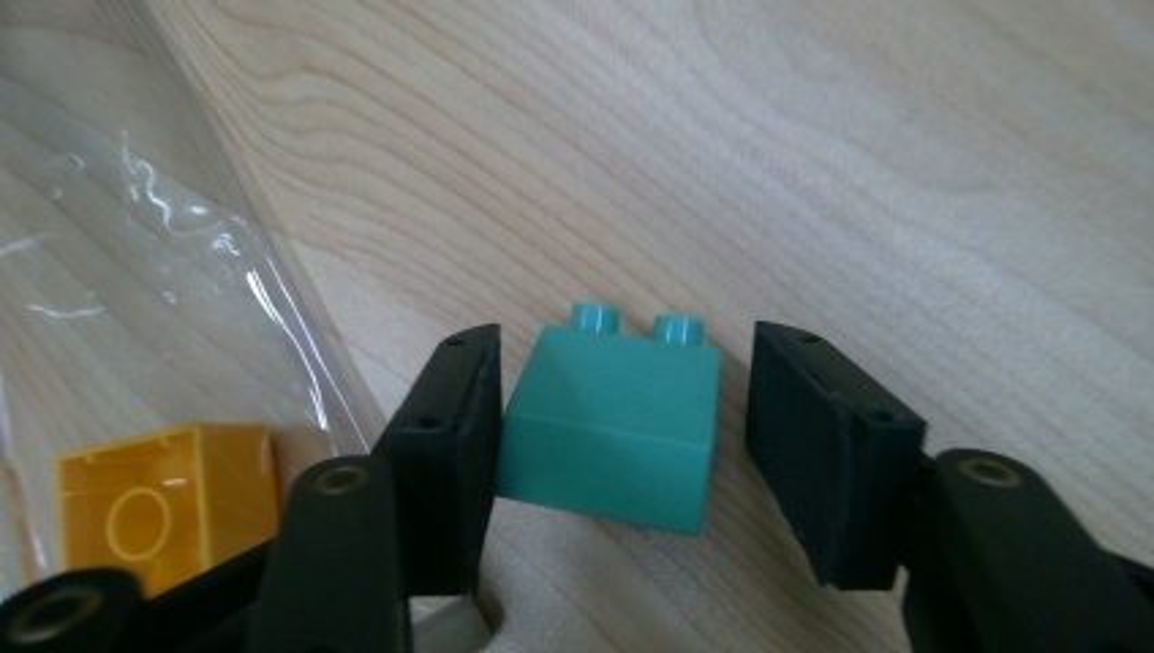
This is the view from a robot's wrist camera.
Need to know the nearer one: the teal two-stud brick seen at 608,436 or the yellow brick seen at 164,501.

the teal two-stud brick

I'm curious how wide the teal two-stud brick seen at 608,436 is. I need it in cm.

about 2.8 cm

